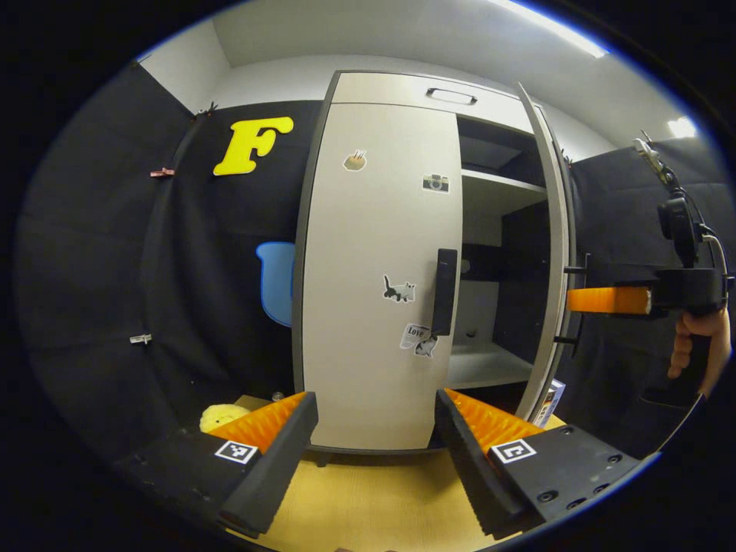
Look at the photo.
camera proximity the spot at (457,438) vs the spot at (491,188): spot at (457,438)
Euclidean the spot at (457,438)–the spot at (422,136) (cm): 48
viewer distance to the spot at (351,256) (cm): 38
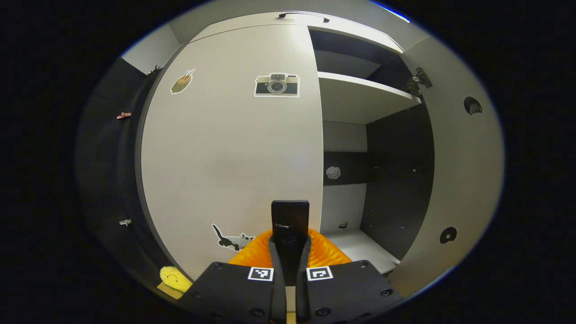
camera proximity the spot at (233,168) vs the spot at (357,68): spot at (233,168)
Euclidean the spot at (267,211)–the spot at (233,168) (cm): 6
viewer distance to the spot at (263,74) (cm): 14
